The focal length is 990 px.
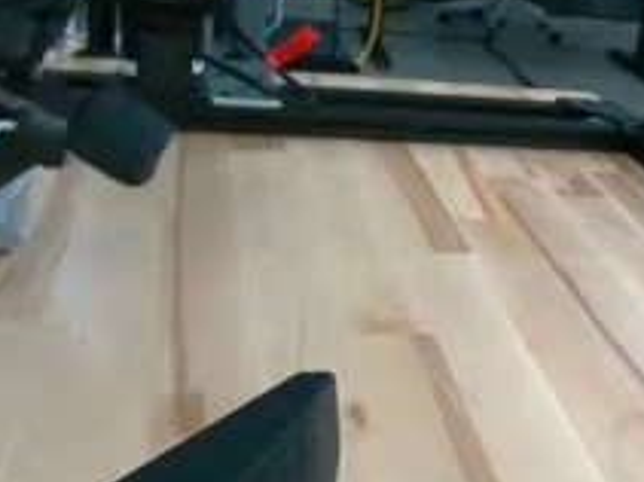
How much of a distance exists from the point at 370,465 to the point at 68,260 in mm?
223

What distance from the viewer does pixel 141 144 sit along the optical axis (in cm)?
47.8

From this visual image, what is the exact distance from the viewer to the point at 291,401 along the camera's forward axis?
98mm

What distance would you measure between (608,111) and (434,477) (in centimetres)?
52.2

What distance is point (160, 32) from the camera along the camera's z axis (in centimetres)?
71.7

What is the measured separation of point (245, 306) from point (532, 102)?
426 mm

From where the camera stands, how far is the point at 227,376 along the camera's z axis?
1.453 ft

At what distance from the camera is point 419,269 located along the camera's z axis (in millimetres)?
555

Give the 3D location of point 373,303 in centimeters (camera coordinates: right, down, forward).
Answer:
(2.8, 3.2, 51.6)

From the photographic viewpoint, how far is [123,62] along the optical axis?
2.552 feet

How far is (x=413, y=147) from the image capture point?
2.504ft

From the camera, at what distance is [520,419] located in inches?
16.55

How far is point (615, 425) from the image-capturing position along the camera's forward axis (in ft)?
1.380

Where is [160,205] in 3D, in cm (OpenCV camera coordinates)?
(-9.0, -2.0, 61.5)

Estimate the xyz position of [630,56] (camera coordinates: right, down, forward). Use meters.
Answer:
(1.639, -0.989, 5.118)

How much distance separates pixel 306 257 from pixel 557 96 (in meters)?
0.388

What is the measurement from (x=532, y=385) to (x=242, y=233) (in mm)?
210
